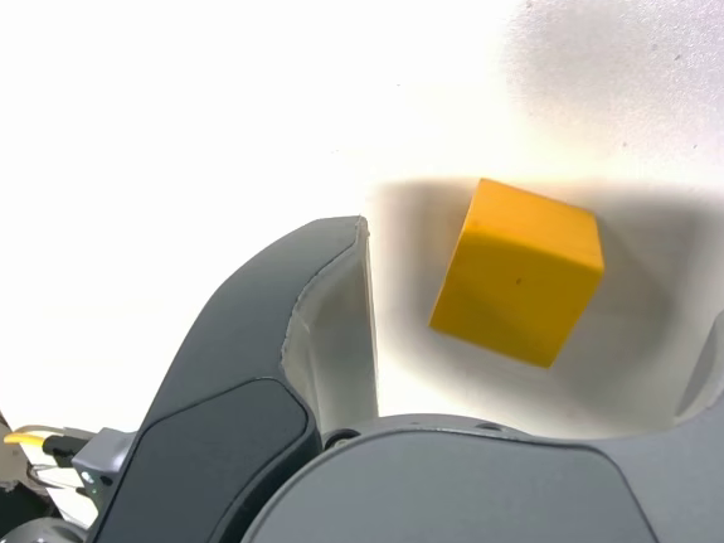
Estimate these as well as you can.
Prompt: Please determine how far apart the surface at (717, 238) and the surface at (144, 168) are. Roughly is fine.
Response: about 0.22 m

Prompt: Is the surface at (717, 238) more remote from the camera than the surface at (144, 168)? (yes/no)
Response: no

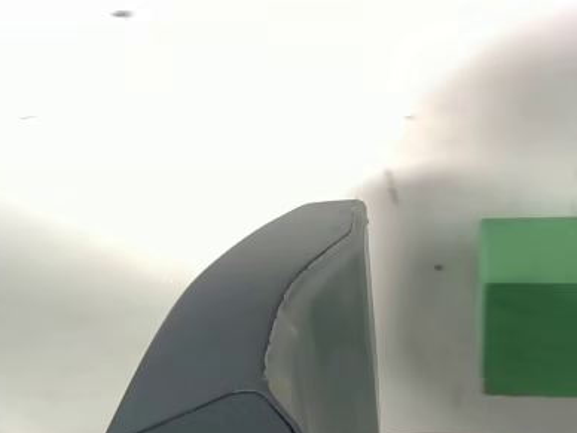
Prompt: Please determine how far apart the surface at (48, 170) and the surface at (92, 104) are. Roughly is fine.
Response: about 0.03 m

